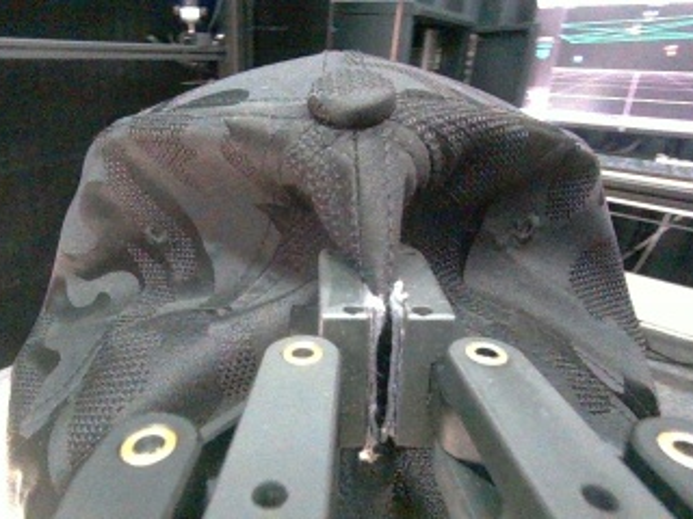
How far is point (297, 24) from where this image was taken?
1.448 meters

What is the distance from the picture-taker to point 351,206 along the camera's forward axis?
97mm

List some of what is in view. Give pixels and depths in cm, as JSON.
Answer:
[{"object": "cap", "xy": [219, 249], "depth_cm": 12.8}]

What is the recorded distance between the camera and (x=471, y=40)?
1.861m

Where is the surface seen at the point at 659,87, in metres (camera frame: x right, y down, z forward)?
(0.844, -0.466, 1.314)

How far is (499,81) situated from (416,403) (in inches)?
78.14

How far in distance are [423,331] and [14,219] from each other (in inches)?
55.46

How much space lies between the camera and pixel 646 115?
53.32 inches

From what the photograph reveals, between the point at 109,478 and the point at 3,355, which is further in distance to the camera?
the point at 3,355

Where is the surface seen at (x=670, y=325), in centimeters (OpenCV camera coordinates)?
(103.3, 21.2, 155.8)

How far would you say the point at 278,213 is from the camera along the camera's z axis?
0.387 ft

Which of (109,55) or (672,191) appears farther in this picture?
(109,55)

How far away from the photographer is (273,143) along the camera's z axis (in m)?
0.107

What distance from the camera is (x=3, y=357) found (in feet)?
4.133

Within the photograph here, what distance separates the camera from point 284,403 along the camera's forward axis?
65 mm

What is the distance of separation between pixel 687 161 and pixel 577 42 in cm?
45.7

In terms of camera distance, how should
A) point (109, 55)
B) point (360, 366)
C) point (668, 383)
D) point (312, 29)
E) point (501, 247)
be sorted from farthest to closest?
point (668, 383) → point (312, 29) → point (109, 55) → point (501, 247) → point (360, 366)

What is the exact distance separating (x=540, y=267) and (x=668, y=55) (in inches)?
58.49
